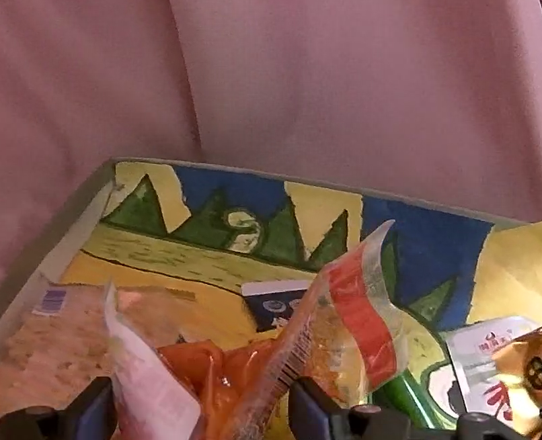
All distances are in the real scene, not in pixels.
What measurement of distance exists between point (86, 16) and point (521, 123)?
0.307 m

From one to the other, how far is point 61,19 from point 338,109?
0.207 metres

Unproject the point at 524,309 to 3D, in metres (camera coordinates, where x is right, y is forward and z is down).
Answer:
(0.163, 0.285, 0.052)

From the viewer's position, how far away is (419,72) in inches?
13.75

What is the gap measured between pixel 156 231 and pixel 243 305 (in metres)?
0.085

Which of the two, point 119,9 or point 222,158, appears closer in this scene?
point 119,9

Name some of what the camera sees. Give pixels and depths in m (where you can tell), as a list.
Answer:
- red band (364, 314)
- shallow grey tray (38, 271): 0.238 m
- green bottle (415, 391): 0.209 m

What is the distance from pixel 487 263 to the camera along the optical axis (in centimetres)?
32.6

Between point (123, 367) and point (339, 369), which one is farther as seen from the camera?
point (339, 369)

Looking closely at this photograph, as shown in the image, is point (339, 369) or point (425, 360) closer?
point (339, 369)

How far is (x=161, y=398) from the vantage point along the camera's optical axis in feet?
0.398

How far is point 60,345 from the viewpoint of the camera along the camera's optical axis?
0.194 metres

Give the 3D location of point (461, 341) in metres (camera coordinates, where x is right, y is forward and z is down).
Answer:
(0.108, 0.260, 0.065)

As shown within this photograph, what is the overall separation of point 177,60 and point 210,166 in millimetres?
76

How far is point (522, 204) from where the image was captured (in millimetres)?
360

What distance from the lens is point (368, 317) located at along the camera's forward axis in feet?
0.530

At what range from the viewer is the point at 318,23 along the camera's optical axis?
0.341m

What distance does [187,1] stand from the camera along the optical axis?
0.893ft
